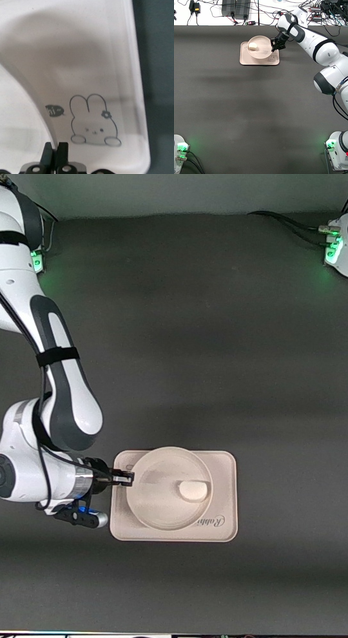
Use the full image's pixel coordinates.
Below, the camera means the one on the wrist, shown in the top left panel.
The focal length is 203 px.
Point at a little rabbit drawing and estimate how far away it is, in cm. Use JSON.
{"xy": [94, 122], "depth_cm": 21.9}
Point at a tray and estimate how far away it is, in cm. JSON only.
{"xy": [106, 64], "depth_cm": 18.9}
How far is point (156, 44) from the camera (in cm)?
16.8
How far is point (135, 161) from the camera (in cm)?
21.4
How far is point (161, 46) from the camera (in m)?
0.17
